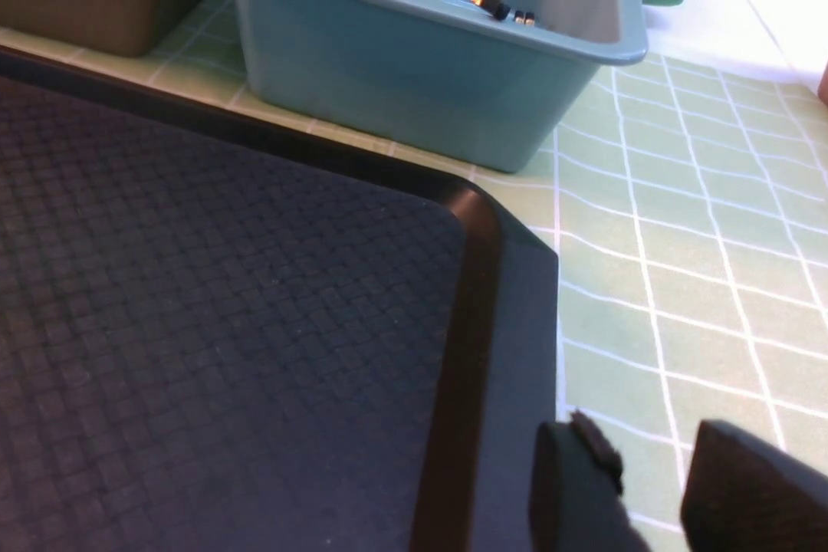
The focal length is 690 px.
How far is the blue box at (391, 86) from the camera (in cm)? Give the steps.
Actual size ~ 19.0 cm
Edge pixels: (248, 86), (585, 86)
Apparent size = 585 - 248 = 337 px
Distance = focal length * actual size / apparent size = 690 * 19.0 / 337 = 38.9 cm
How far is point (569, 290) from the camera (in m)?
0.34
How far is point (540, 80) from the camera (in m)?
0.34
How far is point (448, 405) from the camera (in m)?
0.27
